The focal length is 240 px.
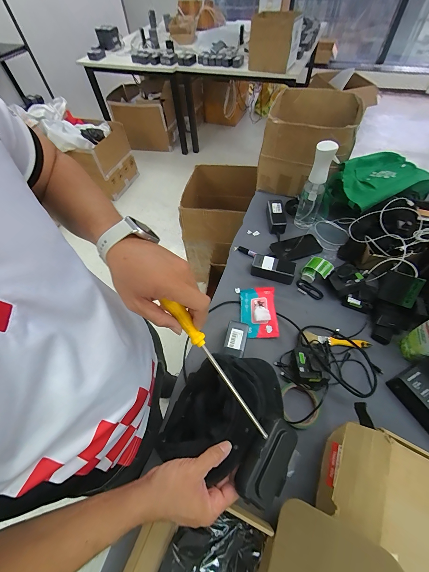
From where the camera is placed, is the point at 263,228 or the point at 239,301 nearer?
the point at 239,301

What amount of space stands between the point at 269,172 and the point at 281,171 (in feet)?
0.14

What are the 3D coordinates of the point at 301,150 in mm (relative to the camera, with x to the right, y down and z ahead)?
(282, -442, 787)

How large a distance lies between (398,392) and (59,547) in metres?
0.65

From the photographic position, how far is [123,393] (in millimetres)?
312

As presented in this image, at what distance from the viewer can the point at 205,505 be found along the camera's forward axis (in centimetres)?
29.6

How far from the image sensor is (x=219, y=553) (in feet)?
1.37

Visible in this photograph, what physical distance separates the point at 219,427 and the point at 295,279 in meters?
0.50

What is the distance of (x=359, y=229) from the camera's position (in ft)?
2.51

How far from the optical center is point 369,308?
0.66 metres

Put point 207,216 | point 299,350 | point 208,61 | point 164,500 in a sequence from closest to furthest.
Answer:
1. point 164,500
2. point 299,350
3. point 207,216
4. point 208,61

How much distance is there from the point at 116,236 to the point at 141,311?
0.308ft

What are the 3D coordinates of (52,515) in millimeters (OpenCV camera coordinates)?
(-191, 271, 285)

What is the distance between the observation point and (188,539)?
1.404ft

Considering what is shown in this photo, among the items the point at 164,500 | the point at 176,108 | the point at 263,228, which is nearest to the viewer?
the point at 164,500

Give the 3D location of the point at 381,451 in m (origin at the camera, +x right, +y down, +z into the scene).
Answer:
(0.257, 0.255, 0.372)

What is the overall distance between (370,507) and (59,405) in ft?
1.42

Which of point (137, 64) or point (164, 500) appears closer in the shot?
point (164, 500)

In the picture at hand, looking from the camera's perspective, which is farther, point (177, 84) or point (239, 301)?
point (177, 84)

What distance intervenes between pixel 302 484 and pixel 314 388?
0.18 meters

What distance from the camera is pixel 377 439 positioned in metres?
0.38

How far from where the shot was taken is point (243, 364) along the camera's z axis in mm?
532

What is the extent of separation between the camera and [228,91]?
2.27 m
